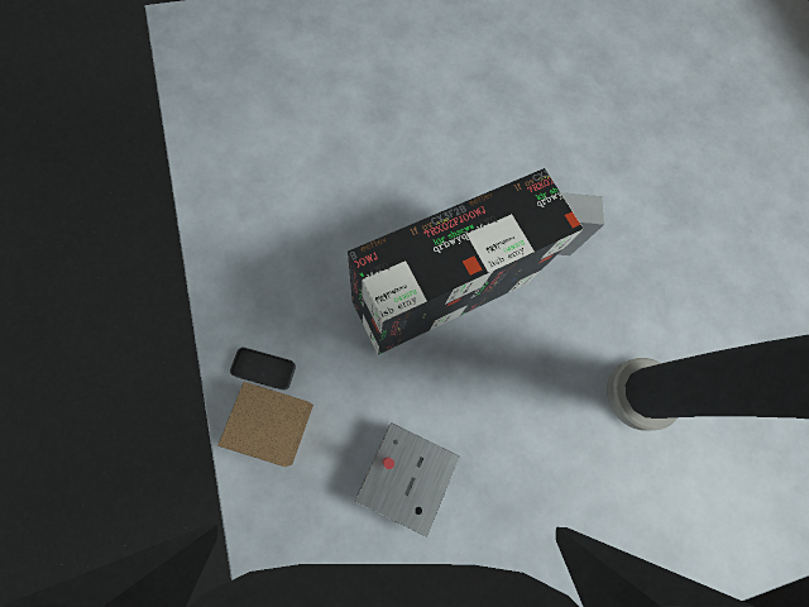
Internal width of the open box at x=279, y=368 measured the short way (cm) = 3.3 centimeters
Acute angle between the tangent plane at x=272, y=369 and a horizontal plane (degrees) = 0°
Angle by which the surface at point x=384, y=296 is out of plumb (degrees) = 90°
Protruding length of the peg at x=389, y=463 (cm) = 4.0 centimeters
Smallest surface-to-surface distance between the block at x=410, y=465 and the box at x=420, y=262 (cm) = 8.5 centimeters
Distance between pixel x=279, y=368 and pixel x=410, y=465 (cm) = 19.6 centimeters
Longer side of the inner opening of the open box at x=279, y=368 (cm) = 6.8 centimeters
